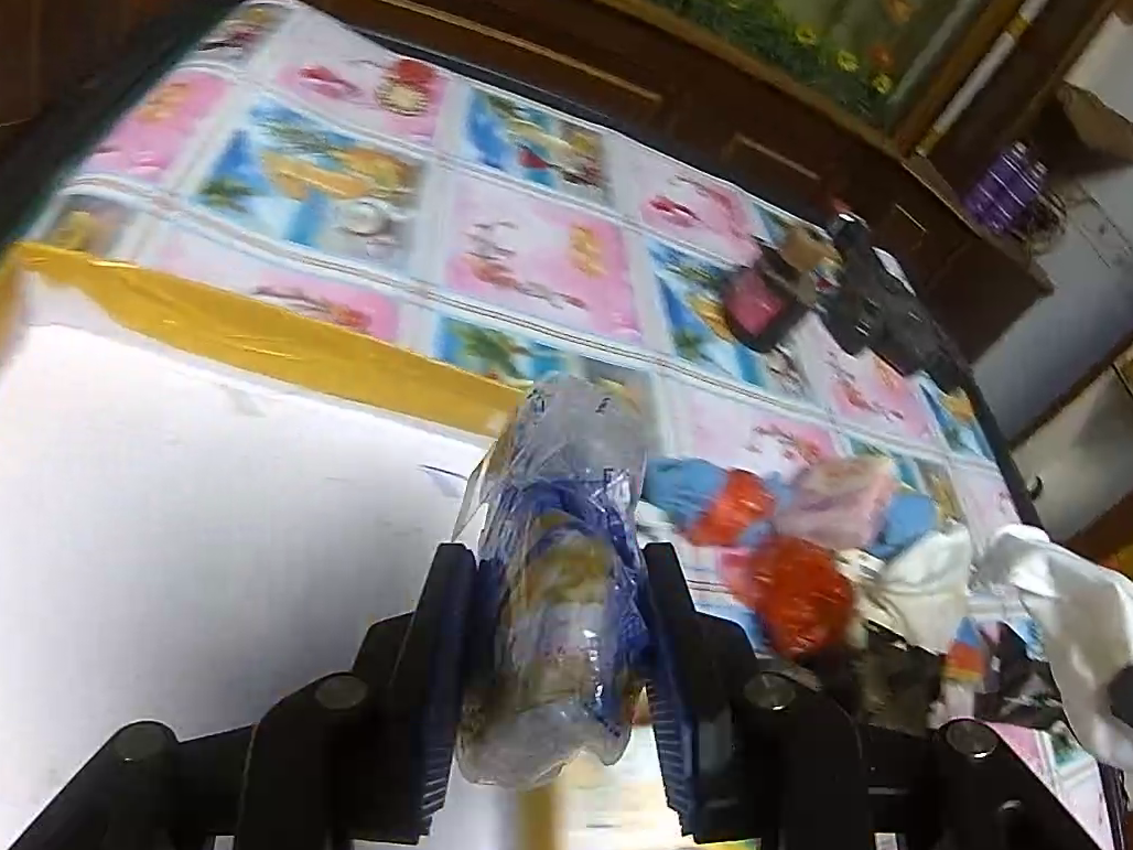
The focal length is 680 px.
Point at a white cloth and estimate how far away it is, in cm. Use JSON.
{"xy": [1091, 627], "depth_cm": 19.5}
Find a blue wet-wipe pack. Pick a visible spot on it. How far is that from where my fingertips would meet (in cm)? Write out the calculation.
Where the fingertips would meet: at (551, 567), depth ≈ 13.1 cm
Blue wet-wipe pack: at (559, 637), depth ≈ 9.0 cm
Forward = object depth - fingertip depth = 9.0 - 13.1 = -4.1 cm
Right of the fingertips ≈ 0.1 cm
Down from the fingertips ≈ 0.0 cm
Distance = √(forward² + right² + down²) = √((-4.1)² + 0.1² + 0.0²) = 4.1 cm
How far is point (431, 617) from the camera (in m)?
0.092
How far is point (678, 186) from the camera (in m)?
0.592
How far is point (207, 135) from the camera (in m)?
0.353
